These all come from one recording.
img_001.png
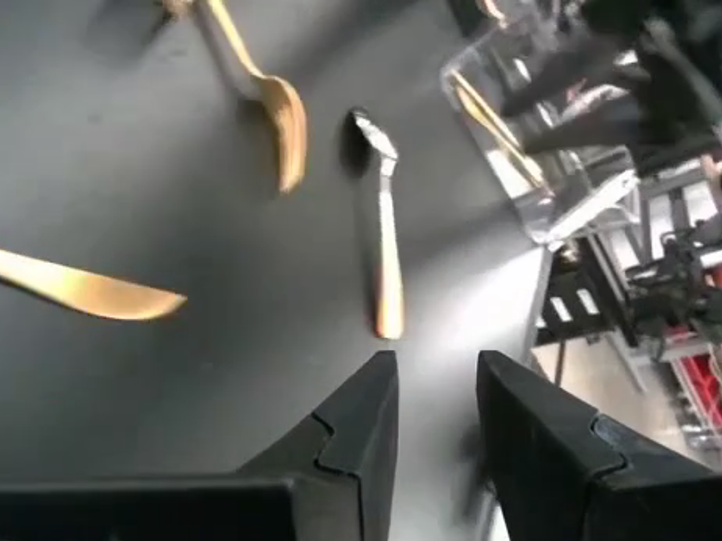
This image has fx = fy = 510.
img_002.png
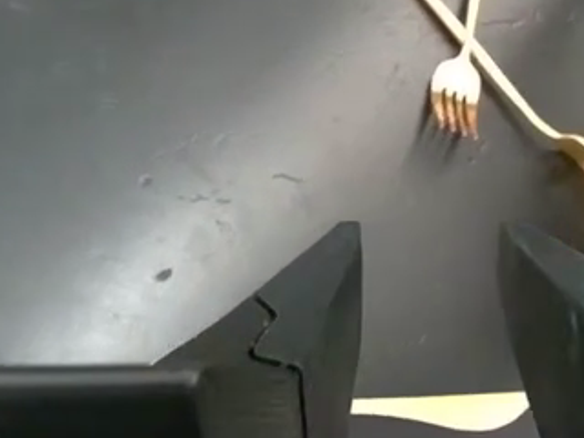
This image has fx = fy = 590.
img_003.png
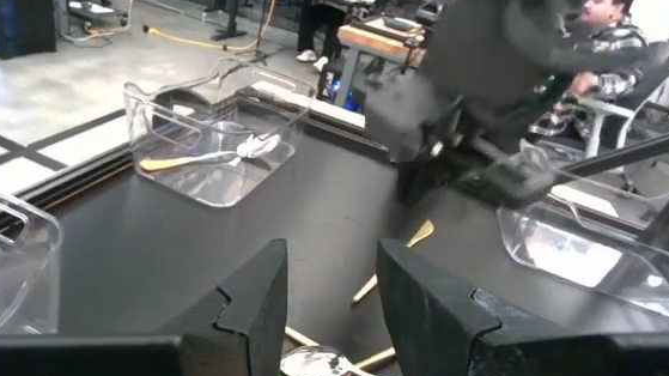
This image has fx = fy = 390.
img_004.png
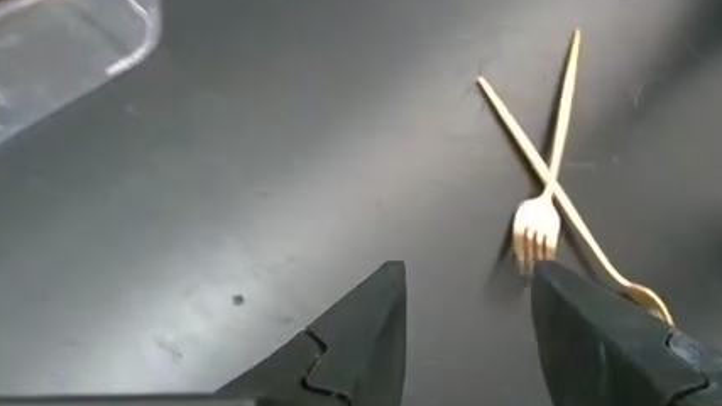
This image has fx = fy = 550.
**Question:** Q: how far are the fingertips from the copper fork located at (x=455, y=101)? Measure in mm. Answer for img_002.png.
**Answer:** 220 mm

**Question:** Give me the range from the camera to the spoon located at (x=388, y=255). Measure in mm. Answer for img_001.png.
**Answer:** 325 mm

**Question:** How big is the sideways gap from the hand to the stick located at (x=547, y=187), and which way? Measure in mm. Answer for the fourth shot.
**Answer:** 65 mm right

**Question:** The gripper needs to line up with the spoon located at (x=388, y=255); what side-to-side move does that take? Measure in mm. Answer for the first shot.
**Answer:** 14 mm left

